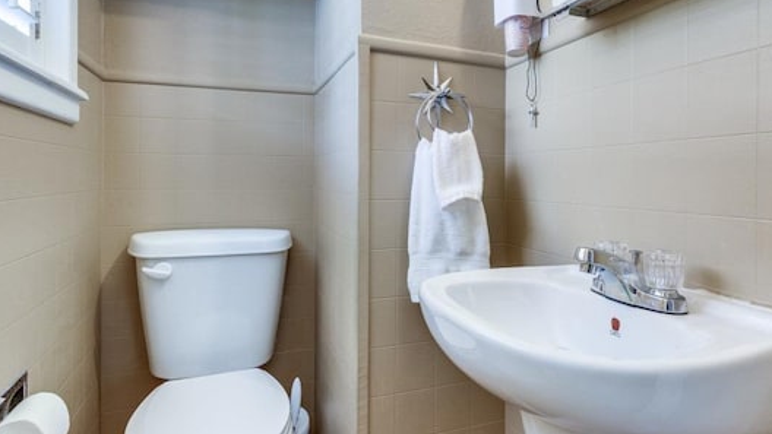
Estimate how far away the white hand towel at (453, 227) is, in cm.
101.0
